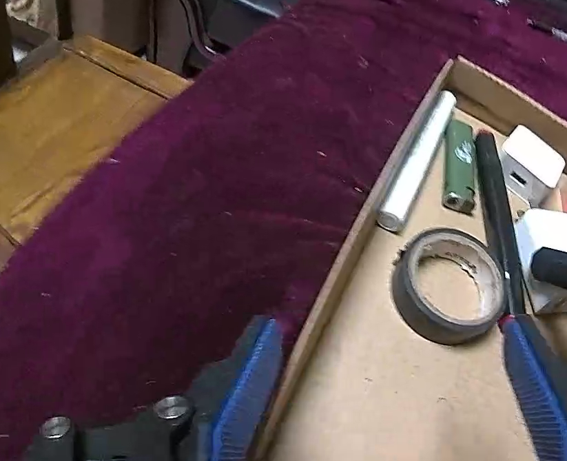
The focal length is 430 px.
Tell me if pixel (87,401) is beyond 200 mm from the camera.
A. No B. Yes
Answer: A. No
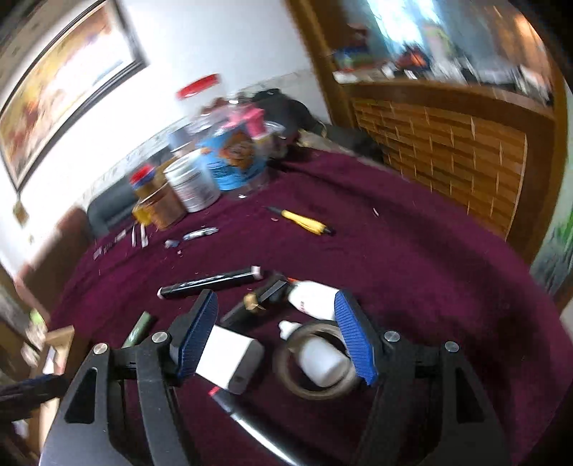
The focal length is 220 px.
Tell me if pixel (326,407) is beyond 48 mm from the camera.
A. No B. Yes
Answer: B. Yes
